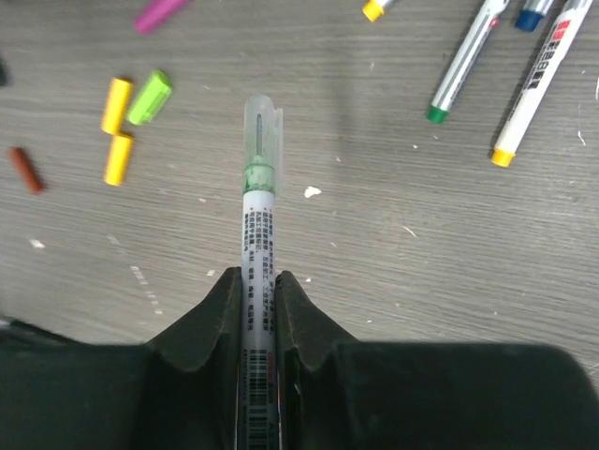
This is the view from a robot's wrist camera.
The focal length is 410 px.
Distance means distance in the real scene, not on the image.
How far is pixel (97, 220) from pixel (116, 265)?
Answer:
4.2 centimetres
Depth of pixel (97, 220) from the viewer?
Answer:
33.1 centimetres
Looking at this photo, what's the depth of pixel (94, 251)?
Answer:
34.3 centimetres
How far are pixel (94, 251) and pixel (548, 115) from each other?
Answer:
34.1 centimetres
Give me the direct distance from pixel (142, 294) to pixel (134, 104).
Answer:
16.0 centimetres
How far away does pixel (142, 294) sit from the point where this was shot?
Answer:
34.1 centimetres
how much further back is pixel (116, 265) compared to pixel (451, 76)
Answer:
12.9 centimetres
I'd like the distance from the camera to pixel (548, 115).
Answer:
21.2 centimetres
